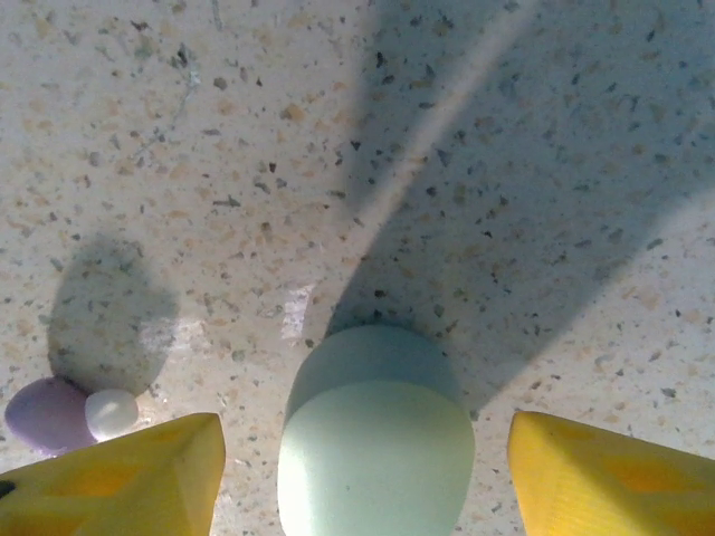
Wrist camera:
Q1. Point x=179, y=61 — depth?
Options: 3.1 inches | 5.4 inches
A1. 3.1 inches

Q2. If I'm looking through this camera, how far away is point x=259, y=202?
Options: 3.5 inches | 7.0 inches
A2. 3.5 inches

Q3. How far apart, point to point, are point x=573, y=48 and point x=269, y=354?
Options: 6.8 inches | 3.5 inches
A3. 3.5 inches

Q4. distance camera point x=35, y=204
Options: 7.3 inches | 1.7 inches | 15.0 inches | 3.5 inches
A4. 3.5 inches

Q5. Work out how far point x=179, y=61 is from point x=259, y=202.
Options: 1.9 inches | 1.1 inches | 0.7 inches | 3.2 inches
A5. 1.1 inches

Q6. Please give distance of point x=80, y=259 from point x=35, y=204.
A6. 0.5 inches.

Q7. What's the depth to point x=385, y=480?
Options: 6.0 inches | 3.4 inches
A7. 3.4 inches

